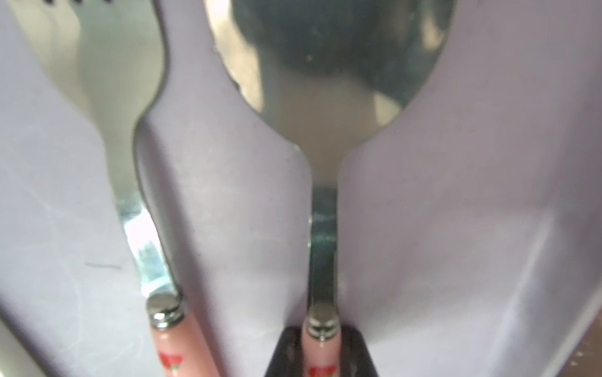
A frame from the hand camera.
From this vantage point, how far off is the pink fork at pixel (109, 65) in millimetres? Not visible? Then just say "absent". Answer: 57
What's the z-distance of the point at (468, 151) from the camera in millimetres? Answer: 62
